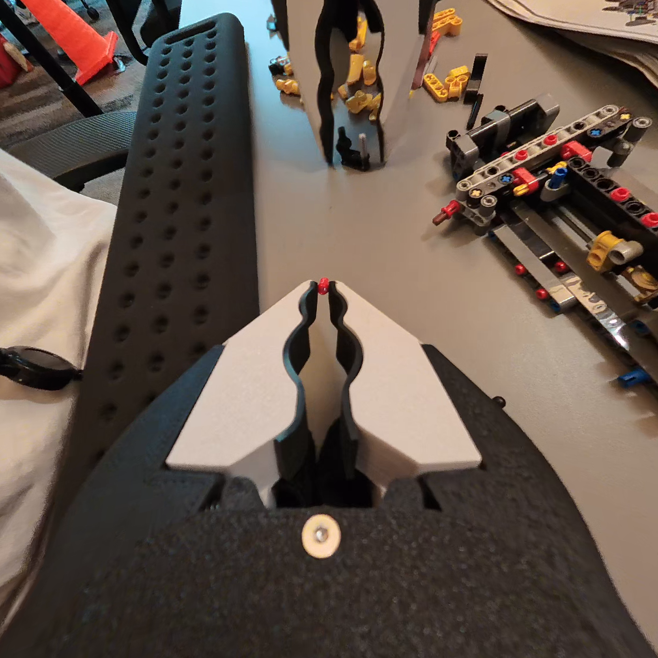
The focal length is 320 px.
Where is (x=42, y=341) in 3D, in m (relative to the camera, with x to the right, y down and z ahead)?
(-0.163, 0.007, 0.182)

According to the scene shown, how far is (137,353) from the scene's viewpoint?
0.169 meters

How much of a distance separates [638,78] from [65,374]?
15.27 inches

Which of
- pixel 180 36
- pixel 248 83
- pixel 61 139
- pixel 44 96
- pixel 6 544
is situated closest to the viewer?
pixel 6 544

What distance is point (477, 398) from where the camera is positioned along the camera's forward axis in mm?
79

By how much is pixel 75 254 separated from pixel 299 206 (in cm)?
16.1

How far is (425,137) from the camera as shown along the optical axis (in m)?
0.215

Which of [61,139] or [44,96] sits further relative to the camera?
[44,96]

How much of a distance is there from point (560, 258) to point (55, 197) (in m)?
0.370

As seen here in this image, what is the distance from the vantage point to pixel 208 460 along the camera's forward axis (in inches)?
2.58

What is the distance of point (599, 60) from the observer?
210 millimetres

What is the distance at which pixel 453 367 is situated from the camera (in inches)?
3.46

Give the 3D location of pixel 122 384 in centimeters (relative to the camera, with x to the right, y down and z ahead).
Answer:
(-10.5, 2.8, 16.3)

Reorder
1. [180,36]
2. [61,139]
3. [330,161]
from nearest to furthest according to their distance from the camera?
[330,161] < [180,36] < [61,139]

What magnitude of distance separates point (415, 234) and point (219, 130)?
0.544ft

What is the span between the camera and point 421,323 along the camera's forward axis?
6.52 inches

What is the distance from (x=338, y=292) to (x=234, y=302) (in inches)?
2.95

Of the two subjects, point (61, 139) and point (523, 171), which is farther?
point (61, 139)

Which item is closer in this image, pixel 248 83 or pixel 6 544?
pixel 6 544

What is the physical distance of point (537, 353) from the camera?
149 mm

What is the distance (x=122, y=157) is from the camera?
325 mm

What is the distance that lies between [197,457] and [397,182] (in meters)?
0.199

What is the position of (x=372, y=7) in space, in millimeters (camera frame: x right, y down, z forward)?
(24, -174, 165)
